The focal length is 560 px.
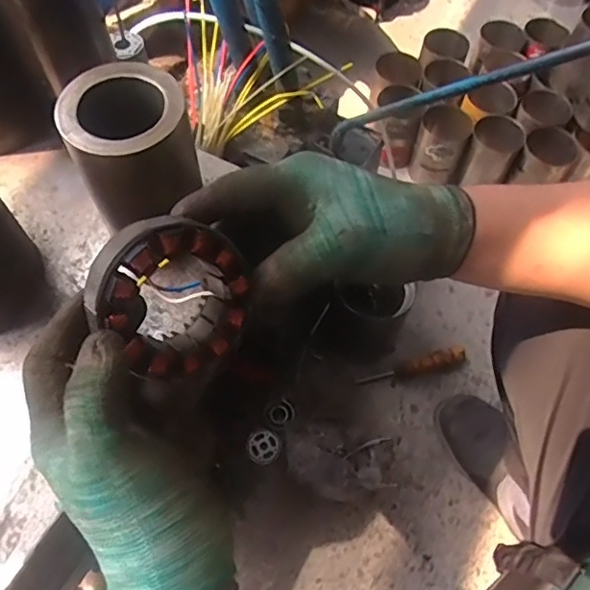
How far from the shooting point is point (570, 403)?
1.429ft

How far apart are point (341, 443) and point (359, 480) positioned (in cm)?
7.2

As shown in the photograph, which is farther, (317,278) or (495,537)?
(495,537)

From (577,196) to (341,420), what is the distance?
1.896 ft

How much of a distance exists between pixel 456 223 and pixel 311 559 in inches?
24.15

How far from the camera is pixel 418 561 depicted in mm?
771

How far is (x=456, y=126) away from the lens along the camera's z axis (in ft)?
3.285

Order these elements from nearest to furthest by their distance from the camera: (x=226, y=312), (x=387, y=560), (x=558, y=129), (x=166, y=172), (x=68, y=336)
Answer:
1. (x=68, y=336)
2. (x=226, y=312)
3. (x=166, y=172)
4. (x=387, y=560)
5. (x=558, y=129)

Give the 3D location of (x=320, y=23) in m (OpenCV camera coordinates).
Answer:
(0.060, -0.638, 1.304)

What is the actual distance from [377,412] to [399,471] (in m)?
0.094

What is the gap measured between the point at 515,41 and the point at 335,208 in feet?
3.258

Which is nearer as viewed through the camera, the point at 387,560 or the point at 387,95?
the point at 387,560

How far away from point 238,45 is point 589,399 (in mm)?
497

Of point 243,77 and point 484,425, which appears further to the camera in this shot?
point 484,425

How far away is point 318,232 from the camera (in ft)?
0.978

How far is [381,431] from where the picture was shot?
0.852 meters

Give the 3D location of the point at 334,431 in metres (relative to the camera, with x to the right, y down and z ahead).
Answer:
(0.060, 0.204, 0.829)

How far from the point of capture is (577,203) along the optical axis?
0.344 metres

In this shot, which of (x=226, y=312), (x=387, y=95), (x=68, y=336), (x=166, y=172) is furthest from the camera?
(x=387, y=95)

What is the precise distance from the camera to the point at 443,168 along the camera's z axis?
1.030 meters

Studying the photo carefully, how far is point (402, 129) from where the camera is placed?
3.342 ft

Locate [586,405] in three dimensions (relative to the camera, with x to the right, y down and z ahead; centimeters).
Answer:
(22.5, 8.5, 42.8)

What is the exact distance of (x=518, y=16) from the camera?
4.425 ft
